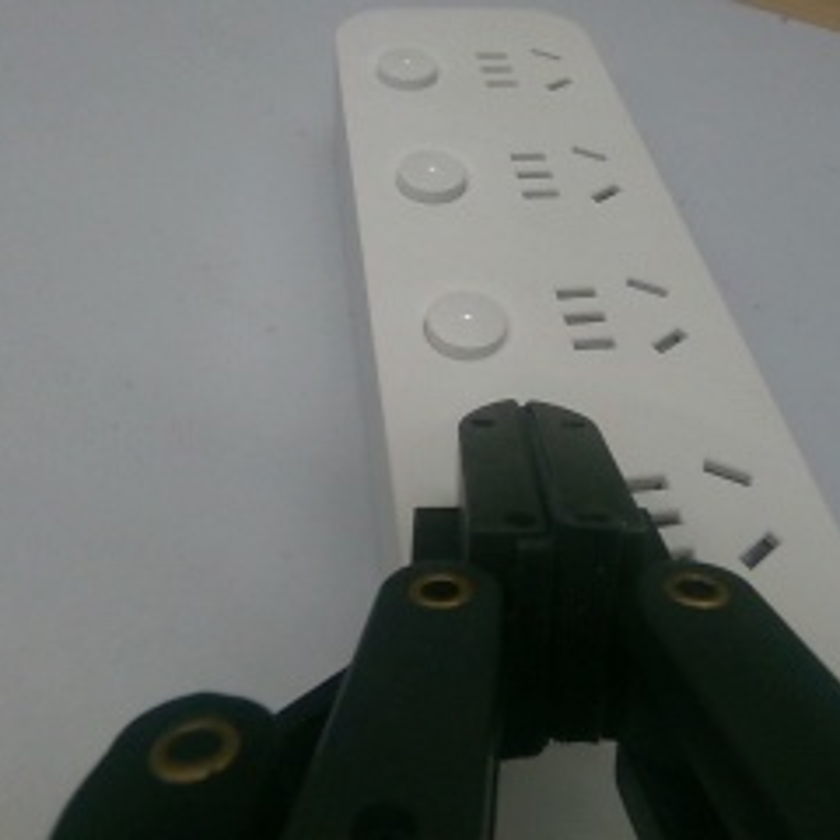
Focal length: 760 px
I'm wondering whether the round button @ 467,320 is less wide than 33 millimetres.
Yep
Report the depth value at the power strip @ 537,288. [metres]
0.14 metres
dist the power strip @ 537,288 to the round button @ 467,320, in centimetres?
2 centimetres
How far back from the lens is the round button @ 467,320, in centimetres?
14 centimetres
